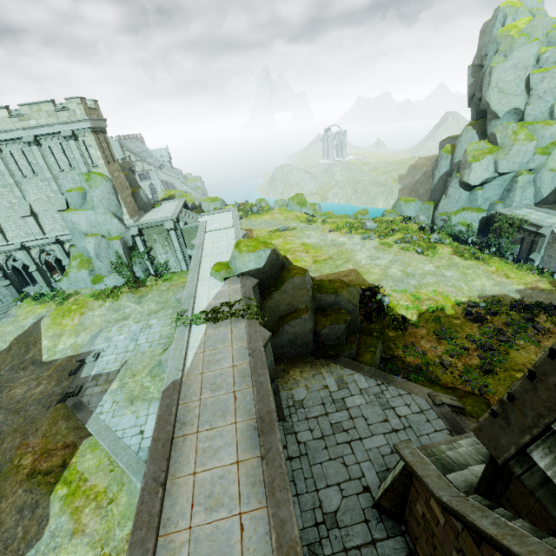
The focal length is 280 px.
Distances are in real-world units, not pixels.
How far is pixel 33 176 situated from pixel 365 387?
107ft

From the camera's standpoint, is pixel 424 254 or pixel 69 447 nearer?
pixel 69 447

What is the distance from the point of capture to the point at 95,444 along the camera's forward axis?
15.6 metres

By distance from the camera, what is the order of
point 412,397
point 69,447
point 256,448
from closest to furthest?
point 256,448 → point 412,397 → point 69,447

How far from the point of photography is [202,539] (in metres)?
6.94

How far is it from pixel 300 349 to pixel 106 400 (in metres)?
12.4

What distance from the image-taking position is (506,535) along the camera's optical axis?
5.12 metres

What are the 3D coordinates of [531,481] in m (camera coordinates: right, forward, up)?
(4.59, 5.04, -3.69)

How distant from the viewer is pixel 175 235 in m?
29.0

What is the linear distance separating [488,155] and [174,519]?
121 feet

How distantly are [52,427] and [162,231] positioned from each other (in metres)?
18.4

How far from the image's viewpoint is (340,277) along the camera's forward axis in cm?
2567

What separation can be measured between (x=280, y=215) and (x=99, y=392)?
33.2m

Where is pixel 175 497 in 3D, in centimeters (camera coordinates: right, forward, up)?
(-290, 783, -618)

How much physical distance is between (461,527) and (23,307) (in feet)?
123

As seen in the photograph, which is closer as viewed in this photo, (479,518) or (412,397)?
(479,518)

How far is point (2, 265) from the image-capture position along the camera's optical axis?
91.7 ft

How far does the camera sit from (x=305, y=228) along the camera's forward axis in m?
37.9

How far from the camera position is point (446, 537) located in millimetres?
7332

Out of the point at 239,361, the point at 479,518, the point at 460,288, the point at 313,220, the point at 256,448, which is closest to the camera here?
the point at 479,518

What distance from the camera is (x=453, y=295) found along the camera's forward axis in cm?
2297

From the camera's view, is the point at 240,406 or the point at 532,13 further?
the point at 532,13

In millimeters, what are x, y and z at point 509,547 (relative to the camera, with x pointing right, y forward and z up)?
(4027, 4836, -4692)
